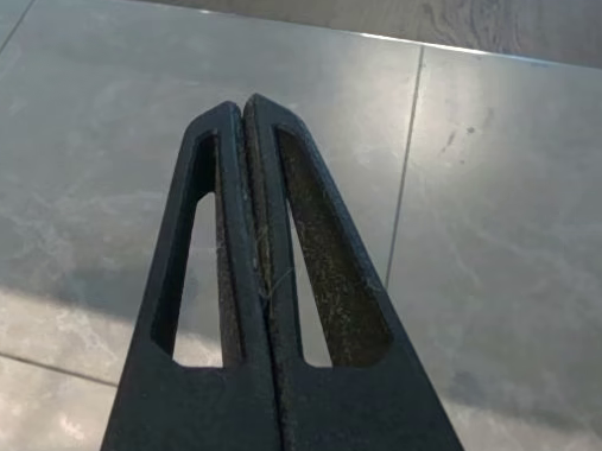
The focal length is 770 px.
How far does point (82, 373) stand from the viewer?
2.567 ft

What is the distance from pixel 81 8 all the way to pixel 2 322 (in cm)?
52.6

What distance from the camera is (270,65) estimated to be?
1.055 metres

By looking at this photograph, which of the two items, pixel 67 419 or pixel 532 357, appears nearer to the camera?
pixel 67 419

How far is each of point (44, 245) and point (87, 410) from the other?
0.212 metres

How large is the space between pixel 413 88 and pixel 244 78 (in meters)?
0.231

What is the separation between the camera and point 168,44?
106.6 cm

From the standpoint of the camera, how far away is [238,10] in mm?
1122

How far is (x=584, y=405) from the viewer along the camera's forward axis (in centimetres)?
80.7

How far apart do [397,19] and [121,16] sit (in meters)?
0.413

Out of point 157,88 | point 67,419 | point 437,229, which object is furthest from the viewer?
point 157,88

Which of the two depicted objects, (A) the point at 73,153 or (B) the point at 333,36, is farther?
(B) the point at 333,36

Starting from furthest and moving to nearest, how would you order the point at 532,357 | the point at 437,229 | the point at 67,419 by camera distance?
the point at 437,229 > the point at 532,357 > the point at 67,419

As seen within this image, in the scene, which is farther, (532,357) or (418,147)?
(418,147)

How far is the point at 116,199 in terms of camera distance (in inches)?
35.78

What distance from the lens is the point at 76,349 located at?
797 millimetres

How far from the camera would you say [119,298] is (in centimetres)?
83.7

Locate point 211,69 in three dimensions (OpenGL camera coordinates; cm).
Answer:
(-12.9, 21.9, -104.5)

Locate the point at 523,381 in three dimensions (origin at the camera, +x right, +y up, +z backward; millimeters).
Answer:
(216, -155, -816)

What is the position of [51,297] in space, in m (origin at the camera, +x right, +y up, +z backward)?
(-0.284, -0.083, -0.828)

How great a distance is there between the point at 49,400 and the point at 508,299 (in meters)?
0.502

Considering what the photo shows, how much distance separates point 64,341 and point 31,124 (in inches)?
12.85

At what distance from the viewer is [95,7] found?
1101 mm
